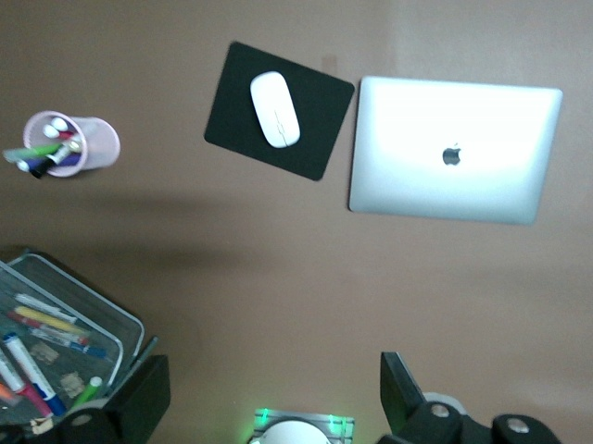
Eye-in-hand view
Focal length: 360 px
**Does the laptop fit in 8.4 centimetres of space side to side? Reply YES or NO.**
NO

**Please, the length of the white mouse at 271,94? Report lengths in centimetres.**
Roughly 11.3 centimetres

